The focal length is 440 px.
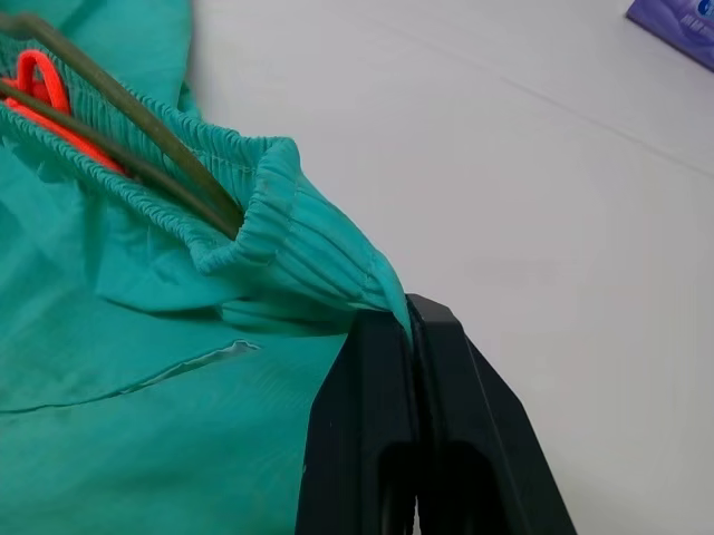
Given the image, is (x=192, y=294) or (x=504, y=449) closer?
(x=504, y=449)

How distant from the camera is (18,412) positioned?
10.9 centimetres

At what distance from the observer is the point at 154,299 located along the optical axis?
11.6 cm

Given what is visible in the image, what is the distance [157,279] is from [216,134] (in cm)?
4.3

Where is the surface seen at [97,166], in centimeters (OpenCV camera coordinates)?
(-6.8, -2.7, 11.8)

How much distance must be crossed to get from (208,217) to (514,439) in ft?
0.258

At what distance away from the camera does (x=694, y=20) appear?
38.3 cm

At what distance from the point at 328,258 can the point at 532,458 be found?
47 mm

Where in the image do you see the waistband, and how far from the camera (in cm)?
(290, 233), 8.6 cm

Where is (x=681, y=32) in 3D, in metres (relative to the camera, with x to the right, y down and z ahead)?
(0.290, -0.209, 0.391)

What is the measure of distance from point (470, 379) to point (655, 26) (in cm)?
48.3

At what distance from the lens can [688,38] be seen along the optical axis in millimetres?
389

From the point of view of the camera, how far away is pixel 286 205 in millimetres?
85

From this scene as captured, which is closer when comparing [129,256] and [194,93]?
[129,256]

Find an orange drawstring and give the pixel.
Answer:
[45,84]

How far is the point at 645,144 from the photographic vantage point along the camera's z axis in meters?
0.312

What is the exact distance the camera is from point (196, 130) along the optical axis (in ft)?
0.336

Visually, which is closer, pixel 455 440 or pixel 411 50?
pixel 455 440

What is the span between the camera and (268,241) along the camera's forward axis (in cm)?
8.6
